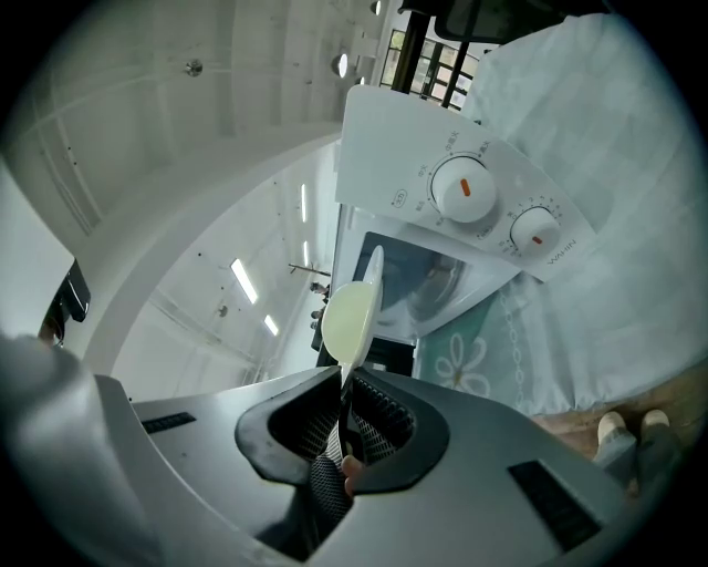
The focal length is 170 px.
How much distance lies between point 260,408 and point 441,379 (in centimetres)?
34.5

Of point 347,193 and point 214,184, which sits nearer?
point 347,193

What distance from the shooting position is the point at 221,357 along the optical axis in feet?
9.73

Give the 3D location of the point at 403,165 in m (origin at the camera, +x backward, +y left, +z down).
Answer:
(-0.087, -0.032, -0.072)

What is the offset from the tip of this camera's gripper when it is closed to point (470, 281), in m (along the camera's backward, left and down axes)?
(-0.117, -0.190, -0.057)

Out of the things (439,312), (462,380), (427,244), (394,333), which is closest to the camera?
(427,244)

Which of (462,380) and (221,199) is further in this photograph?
(221,199)

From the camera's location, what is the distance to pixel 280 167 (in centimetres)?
174.2

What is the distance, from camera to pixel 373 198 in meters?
0.11

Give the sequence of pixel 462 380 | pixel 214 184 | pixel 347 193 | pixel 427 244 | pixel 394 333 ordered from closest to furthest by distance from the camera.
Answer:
pixel 347 193 → pixel 427 244 → pixel 462 380 → pixel 394 333 → pixel 214 184

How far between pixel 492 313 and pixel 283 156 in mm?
2472

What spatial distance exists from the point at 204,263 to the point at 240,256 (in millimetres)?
901

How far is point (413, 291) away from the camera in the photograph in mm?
426

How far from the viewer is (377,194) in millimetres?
107

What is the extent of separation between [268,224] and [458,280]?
4502 mm

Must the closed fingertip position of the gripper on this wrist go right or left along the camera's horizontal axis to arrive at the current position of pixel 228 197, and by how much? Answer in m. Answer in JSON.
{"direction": "left", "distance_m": 1.054}

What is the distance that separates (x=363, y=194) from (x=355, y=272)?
13.5 cm

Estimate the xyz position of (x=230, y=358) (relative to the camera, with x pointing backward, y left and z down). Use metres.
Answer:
(-3.239, 2.800, 1.725)

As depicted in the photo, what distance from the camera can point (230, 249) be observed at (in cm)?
291.4

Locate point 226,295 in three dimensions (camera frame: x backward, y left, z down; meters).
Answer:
(-3.072, 2.633, 0.228)

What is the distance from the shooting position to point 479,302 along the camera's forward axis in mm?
242

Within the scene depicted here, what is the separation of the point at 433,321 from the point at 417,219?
0.849 feet

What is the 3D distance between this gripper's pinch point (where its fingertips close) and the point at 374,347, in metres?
0.32

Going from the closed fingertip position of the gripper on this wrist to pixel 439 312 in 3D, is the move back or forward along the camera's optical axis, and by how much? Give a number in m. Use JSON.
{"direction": "forward", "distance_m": 0.182}

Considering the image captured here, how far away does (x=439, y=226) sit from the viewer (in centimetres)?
11.6

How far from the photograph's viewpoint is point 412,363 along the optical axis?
15.37 inches

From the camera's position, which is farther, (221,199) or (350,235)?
(221,199)
